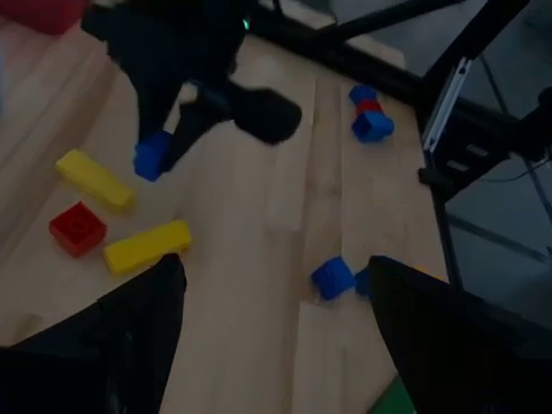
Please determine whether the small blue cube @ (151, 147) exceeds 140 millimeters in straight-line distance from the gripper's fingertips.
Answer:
Yep.
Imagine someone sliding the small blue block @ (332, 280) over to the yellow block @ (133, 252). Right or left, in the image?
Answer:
Left.
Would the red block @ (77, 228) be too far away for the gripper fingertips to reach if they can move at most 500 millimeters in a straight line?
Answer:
Nope.
